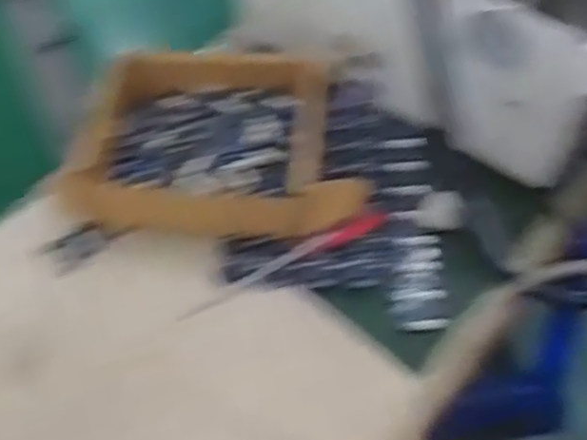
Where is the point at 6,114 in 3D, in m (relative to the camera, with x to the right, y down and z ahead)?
(-0.364, -0.134, 0.948)

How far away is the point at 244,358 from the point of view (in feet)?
1.65

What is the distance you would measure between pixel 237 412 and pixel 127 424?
2.86 inches

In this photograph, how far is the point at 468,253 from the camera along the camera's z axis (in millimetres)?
524

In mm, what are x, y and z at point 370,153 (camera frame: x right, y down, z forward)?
(59, -51, 572)

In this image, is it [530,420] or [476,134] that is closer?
[476,134]

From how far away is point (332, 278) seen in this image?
532mm

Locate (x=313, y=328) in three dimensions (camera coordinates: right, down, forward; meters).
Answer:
(0.014, 0.074, 0.513)

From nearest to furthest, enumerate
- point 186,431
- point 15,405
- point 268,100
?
point 15,405, point 186,431, point 268,100

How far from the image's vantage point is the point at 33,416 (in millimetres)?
434

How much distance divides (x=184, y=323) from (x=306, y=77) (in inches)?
8.39

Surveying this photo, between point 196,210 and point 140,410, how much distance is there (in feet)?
0.47

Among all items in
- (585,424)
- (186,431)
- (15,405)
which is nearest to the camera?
(15,405)

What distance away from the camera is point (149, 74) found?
0.58 m

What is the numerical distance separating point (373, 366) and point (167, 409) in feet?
0.45

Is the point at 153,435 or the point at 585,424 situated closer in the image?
the point at 153,435

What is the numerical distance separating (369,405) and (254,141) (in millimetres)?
208

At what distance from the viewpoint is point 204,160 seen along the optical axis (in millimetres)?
550

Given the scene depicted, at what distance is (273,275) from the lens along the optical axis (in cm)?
53.2

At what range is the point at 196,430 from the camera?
47.7 cm

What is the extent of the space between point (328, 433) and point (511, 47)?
0.919 ft

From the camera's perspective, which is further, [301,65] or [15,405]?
[301,65]

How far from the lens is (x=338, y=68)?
0.59 meters
